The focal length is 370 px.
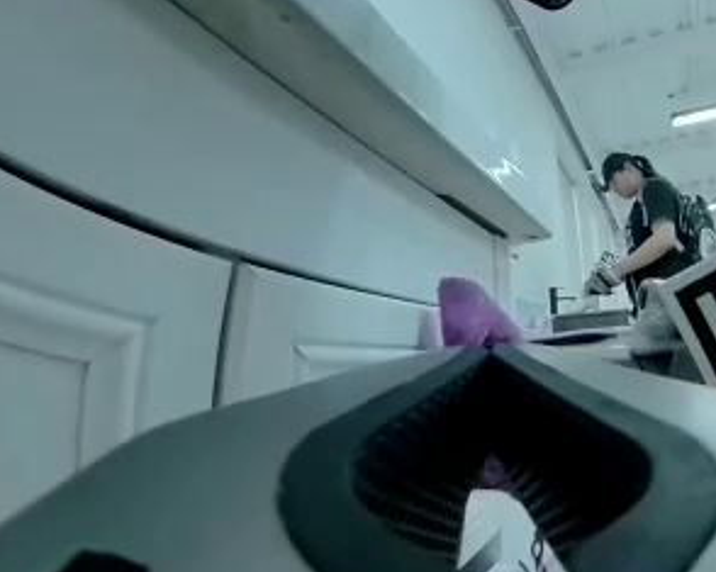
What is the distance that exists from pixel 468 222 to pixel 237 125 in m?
0.249

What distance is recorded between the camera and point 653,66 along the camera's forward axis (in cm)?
235.6

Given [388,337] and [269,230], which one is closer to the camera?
[269,230]

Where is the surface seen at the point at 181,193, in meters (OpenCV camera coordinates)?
(-0.074, -0.034, 0.153)

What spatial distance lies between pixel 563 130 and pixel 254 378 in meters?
4.276

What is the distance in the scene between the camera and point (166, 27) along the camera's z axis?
5.43 inches

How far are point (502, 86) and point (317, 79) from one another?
2.237m

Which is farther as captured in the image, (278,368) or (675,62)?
(675,62)

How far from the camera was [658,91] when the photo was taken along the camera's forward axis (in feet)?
8.758

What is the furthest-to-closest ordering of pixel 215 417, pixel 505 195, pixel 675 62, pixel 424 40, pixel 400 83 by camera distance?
pixel 675 62 → pixel 424 40 → pixel 505 195 → pixel 400 83 → pixel 215 417

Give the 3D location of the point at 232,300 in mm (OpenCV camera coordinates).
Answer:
(-54, 7, 170)

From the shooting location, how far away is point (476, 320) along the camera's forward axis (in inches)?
9.23

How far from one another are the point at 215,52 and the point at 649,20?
3.649m

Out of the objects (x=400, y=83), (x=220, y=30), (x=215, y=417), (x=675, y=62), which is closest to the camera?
(x=215, y=417)

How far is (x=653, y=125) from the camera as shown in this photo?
3258mm

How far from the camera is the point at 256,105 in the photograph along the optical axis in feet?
0.583

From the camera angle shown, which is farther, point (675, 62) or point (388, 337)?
point (675, 62)

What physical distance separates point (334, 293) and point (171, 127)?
114 mm

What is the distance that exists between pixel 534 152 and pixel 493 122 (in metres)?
0.803

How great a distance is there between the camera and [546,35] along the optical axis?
2.338 m

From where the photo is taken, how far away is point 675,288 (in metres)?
0.144

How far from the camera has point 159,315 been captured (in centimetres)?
14.7

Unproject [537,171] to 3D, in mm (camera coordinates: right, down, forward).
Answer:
(1259, -784, 2323)
